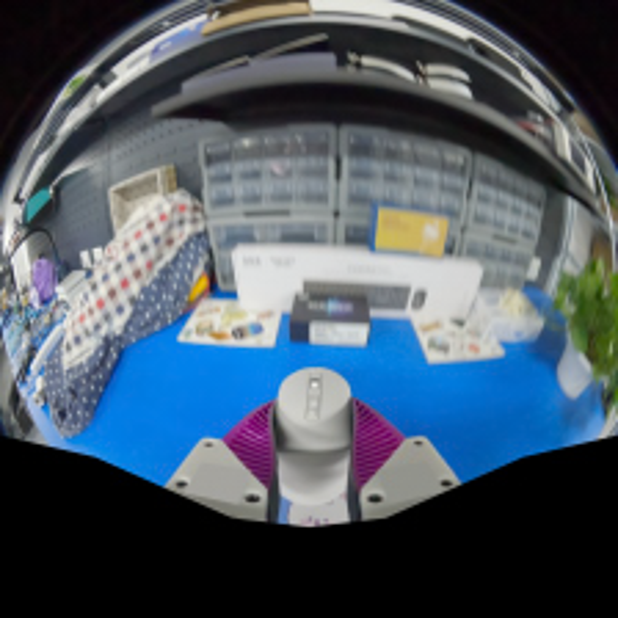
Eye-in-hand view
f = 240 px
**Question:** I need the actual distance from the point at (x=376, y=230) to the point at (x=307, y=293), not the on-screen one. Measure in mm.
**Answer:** about 183 millimeters

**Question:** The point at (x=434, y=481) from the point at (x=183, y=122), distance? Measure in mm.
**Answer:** about 833 millimeters

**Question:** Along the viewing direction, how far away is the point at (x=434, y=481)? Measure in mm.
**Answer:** about 60 millimeters

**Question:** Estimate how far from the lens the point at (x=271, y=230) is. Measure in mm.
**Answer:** about 488 millimeters

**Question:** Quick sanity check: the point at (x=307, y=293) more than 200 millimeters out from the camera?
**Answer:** yes

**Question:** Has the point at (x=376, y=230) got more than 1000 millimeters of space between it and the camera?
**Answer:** no

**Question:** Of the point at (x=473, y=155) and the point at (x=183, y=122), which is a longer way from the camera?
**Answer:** the point at (x=183, y=122)

